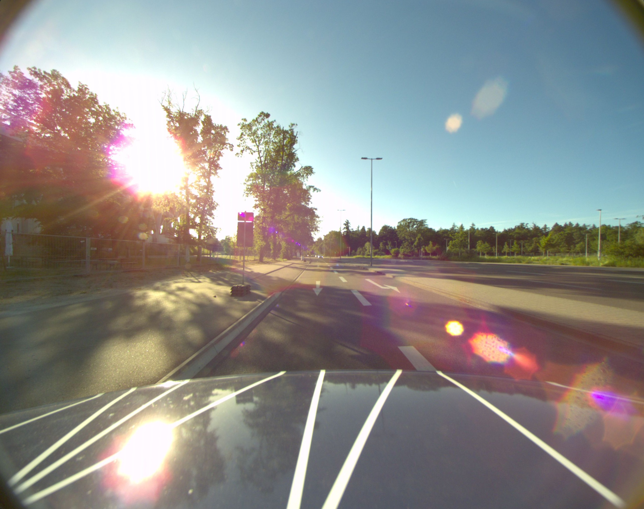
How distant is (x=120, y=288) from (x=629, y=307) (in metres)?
17.2

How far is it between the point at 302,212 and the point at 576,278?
35.3 meters

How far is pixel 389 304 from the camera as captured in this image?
7.28m

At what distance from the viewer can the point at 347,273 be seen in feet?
61.7

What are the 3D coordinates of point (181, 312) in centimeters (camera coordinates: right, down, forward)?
(-377, 147, 601)

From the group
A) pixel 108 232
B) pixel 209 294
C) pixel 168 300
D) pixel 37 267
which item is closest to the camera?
pixel 168 300

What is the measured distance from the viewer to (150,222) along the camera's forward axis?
32577mm

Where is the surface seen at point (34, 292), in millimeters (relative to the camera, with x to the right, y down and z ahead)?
(-10131, 1240, 7938)

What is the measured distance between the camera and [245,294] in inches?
305

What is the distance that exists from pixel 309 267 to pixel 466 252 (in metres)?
28.9

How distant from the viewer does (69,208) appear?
22.2 meters

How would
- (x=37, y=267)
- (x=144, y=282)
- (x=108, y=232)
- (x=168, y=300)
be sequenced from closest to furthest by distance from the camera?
(x=168, y=300) → (x=144, y=282) → (x=37, y=267) → (x=108, y=232)

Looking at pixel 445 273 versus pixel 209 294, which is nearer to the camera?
pixel 209 294

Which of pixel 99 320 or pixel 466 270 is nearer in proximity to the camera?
pixel 99 320

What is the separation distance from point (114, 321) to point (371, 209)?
2360cm

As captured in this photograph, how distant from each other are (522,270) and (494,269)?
1947 millimetres

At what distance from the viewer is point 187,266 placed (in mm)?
22374

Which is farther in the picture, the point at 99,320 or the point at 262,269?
the point at 262,269

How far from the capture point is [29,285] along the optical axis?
9.06 m

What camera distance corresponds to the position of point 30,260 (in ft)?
53.6

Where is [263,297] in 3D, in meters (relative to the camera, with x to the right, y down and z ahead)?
(-2.21, 1.48, 8.33)

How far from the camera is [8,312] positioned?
5.65 m

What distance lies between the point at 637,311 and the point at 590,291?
3.78 metres
